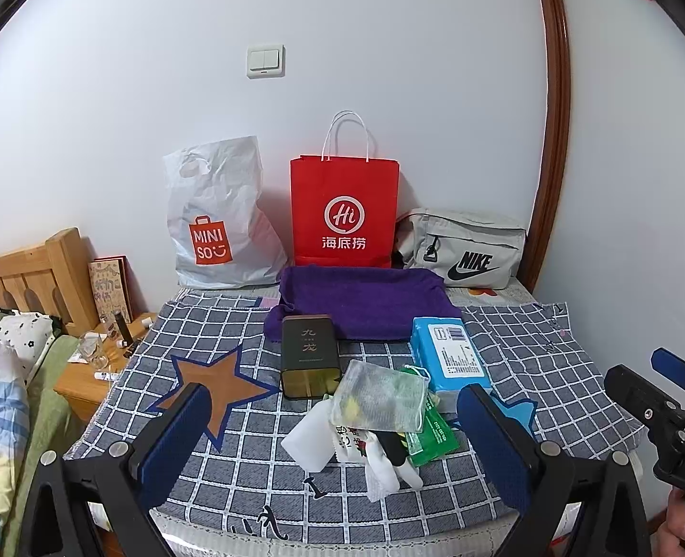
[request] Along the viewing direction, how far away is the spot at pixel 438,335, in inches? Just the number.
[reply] 17.2
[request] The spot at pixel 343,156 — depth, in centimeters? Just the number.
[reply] 67.7
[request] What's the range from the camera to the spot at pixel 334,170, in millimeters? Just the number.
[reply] 579
